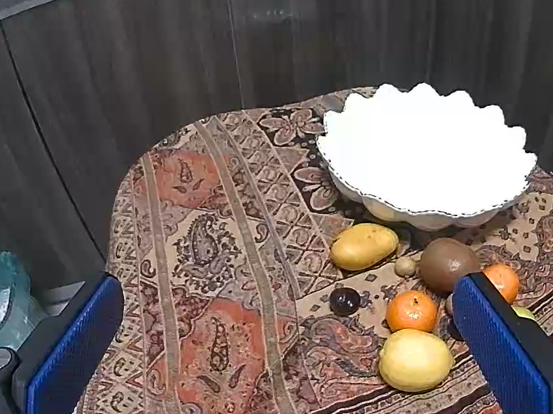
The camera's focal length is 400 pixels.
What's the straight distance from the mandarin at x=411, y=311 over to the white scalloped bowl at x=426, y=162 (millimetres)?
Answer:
264 mm
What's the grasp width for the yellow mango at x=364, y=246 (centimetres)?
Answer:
5.0 cm
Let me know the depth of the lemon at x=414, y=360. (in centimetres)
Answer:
28.2 cm
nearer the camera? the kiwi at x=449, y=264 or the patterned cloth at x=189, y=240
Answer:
the kiwi
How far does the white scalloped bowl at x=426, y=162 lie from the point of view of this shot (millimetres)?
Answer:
541 mm
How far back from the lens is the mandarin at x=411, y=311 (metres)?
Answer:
0.329 m
